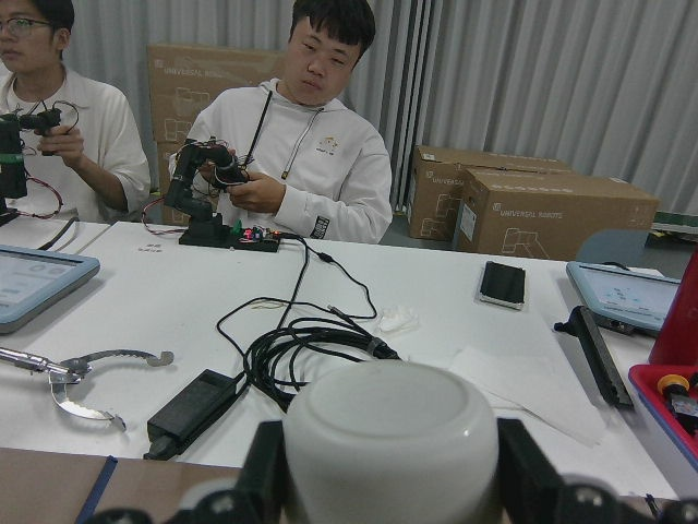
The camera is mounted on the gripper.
### camera to pixel (x=465, y=500) longer than camera to pixel (x=358, y=140)?
A: No B: Yes
A

### Quick one: pixel (x=321, y=436) nearer the lens than pixel (x=484, y=179)?
A: Yes B: No
A

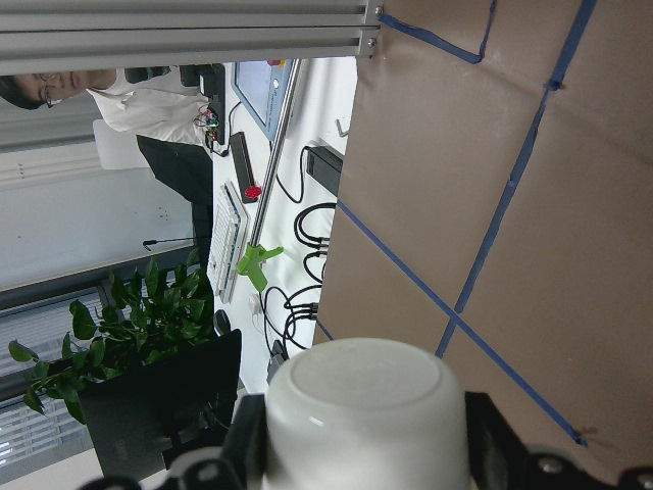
### camera to pixel (x=258, y=160) longer than camera to pixel (x=493, y=78)?
A: Yes B: No
A

### Quick one: pixel (x=173, y=404) nearer the lens than pixel (x=570, y=88)?
A: Yes B: No
B

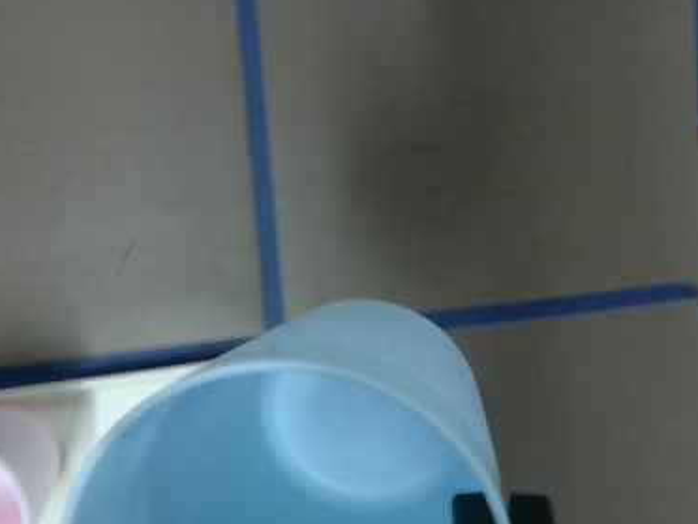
### camera to pixel (x=453, y=461) longer than camera to pixel (x=32, y=141)?
A: Yes B: No
B

### Quick one: pixel (x=301, y=519) nearer the lens than pixel (x=576, y=400)?
A: Yes B: No
A

